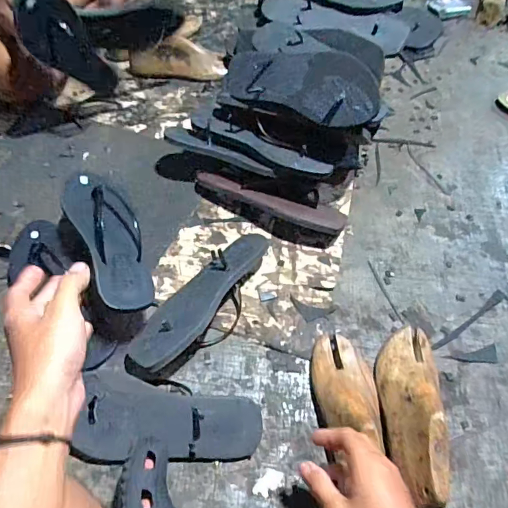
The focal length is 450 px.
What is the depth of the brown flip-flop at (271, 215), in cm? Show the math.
Edges: (195, 189), (343, 230)
True size ≈ 26.0 cm
Apparent size = √((343 − 195)² + (230 − 189)²) = 154 px
Depth = focal length × true size ÷ apparent size = 450 × 26.0 ÷ 154 = 76.0 cm
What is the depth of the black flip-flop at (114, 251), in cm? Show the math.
Edges: (81, 173), (140, 310)
True size ≈ 21.5 cm
Apparent size = √((140 − 81)² + (310 − 173)²) = 149 px
Depth = focal length × true size ÷ apparent size = 450 × 21.5 ÷ 149 = 64.9 cm
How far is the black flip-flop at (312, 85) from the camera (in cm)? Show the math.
Edges: (226, 74), (380, 96)
True size ≈ 23.7 cm
Apparent size = √((380 − 226)² + (96 − 74)²) = 156 px
Depth = focal length × true size ÷ apparent size = 450 × 23.7 ÷ 156 = 68.4 cm
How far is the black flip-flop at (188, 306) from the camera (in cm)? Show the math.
Edges: (250, 234), (138, 377)
True size ≈ 26.1 cm
Apparent size = √((250 − 138)² + (377 − 234)²) = 182 px
Depth = focal length × true size ÷ apparent size = 450 × 26.1 ÷ 182 = 64.5 cm
